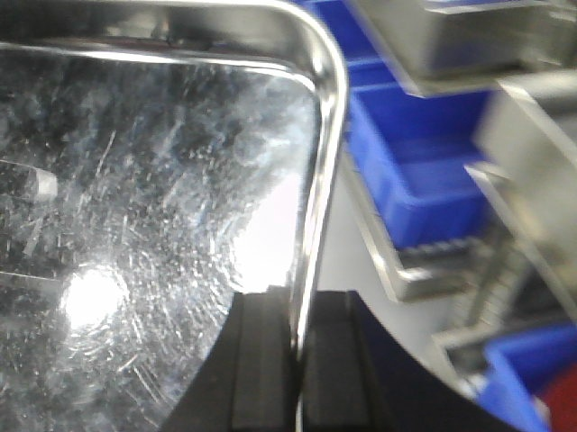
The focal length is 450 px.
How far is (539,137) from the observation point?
14.33 inches

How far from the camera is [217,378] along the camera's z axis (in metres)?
0.083

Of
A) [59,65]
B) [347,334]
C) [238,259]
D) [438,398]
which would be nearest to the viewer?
[438,398]

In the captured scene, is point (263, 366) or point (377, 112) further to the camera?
point (377, 112)

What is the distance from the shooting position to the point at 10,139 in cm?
20.6

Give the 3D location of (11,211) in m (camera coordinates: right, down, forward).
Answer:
(-0.118, 0.005, 0.191)

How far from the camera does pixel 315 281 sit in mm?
121

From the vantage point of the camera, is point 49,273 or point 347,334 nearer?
point 347,334

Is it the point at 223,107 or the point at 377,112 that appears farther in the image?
the point at 377,112

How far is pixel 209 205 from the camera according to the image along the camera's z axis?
17.3cm

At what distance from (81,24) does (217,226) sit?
0.397 ft

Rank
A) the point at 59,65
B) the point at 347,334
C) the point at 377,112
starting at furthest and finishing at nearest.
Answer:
the point at 377,112 > the point at 59,65 > the point at 347,334

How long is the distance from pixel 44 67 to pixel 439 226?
70.2 centimetres

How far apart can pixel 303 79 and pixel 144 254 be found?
95 millimetres

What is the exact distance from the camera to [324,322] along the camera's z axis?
3.92 inches

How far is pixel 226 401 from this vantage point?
0.253 ft

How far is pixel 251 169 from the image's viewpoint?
0.569 ft

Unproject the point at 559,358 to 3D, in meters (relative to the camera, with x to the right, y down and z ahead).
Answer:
(0.470, 0.277, 0.784)

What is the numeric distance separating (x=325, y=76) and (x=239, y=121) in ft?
0.132

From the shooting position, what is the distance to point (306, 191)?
0.168m

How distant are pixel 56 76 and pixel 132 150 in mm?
59

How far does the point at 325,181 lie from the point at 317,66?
5.1 cm

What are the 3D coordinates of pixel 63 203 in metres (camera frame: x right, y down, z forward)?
(-0.094, 0.001, 0.187)
